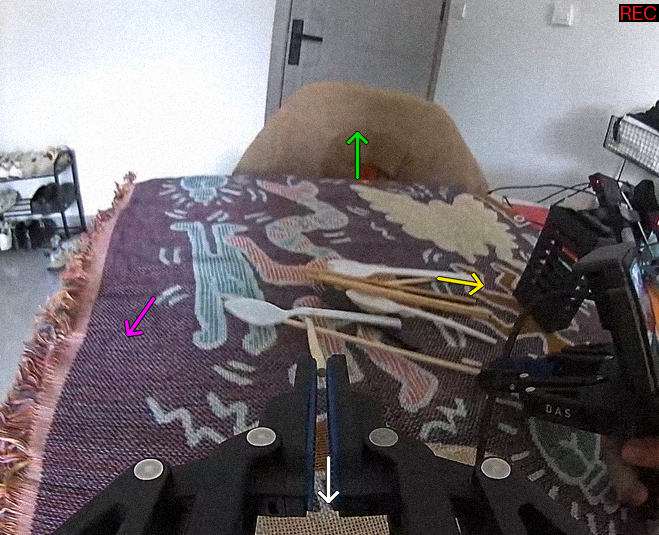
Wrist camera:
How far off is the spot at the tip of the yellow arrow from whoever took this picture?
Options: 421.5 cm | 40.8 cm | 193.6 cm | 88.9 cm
40.8 cm
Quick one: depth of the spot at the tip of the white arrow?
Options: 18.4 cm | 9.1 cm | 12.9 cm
18.4 cm
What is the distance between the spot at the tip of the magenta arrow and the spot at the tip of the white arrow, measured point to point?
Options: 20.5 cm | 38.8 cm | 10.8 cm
20.5 cm
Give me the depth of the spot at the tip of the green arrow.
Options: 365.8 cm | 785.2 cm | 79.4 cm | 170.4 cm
79.4 cm
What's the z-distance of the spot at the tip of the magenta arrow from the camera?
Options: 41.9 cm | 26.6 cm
26.6 cm
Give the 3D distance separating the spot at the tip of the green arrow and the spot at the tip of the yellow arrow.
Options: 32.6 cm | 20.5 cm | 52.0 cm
52.0 cm
